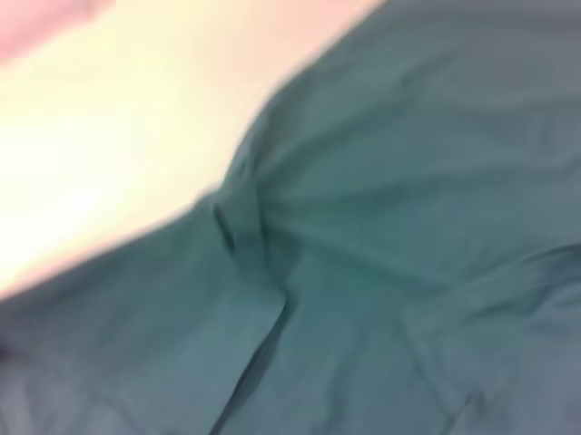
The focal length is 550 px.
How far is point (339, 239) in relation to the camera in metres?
0.391

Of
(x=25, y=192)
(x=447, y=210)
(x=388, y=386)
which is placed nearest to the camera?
(x=388, y=386)

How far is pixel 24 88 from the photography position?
600 millimetres

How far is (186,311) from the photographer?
0.366m

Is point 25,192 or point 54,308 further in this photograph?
point 25,192

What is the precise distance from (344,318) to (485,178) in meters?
0.157

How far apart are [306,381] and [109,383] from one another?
12.1 centimetres

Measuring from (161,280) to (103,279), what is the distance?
0.138 feet

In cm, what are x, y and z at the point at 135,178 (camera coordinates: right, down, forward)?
(-13.9, -3.5, 47.8)

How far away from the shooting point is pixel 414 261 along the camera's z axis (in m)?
0.370

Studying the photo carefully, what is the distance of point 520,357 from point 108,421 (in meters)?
0.239

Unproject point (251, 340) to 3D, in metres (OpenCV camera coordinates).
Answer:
(-0.028, 0.076, 0.345)

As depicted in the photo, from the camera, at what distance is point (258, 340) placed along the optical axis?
344 millimetres

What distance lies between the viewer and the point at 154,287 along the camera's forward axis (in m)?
0.381

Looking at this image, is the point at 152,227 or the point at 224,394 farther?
the point at 152,227

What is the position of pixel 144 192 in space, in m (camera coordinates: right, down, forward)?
(-0.128, -0.022, 0.465)

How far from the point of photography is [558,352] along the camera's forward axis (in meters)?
0.313

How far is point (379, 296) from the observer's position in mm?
356

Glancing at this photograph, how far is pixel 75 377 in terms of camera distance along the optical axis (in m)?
0.343

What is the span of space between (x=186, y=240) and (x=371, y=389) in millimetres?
171

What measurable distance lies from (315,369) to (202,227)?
138mm

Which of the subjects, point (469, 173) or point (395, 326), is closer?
point (395, 326)

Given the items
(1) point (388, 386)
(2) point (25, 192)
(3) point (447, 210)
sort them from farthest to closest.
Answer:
(2) point (25, 192) > (3) point (447, 210) > (1) point (388, 386)
